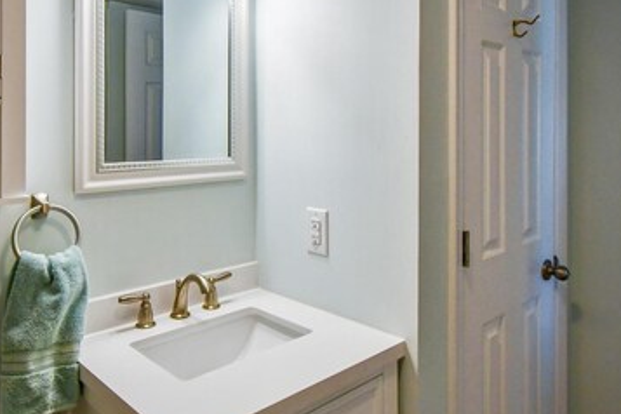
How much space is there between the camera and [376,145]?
1433 mm

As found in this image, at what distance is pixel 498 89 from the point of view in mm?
1598

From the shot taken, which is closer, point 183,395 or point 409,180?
point 183,395

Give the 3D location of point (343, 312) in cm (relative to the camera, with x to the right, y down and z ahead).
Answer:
(9, 29, 156)

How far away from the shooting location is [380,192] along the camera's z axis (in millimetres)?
1438

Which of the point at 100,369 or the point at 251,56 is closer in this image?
the point at 100,369

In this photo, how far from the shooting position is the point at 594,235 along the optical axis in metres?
1.99

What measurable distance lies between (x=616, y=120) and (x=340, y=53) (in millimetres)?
1044

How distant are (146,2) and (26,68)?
0.39m

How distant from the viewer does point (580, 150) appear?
201cm

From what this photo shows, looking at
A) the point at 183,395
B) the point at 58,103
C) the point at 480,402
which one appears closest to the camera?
the point at 183,395

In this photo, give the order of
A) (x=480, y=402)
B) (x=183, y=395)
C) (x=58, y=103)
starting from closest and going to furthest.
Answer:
(x=183, y=395)
(x=58, y=103)
(x=480, y=402)

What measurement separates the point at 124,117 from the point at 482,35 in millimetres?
990

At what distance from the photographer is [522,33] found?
1672 mm

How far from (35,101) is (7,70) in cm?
20

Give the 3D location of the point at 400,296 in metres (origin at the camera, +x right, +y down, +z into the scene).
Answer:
(0.22, 0.22, 1.42)

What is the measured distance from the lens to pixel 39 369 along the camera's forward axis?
4.02 feet

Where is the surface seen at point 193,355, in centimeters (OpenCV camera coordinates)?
(-32, 40, 152)

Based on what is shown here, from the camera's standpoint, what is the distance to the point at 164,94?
154 centimetres

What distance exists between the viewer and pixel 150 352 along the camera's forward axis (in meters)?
1.44

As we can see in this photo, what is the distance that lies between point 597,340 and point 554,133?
745 mm

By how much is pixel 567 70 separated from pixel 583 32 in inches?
5.4

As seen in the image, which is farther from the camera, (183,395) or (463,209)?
(463,209)
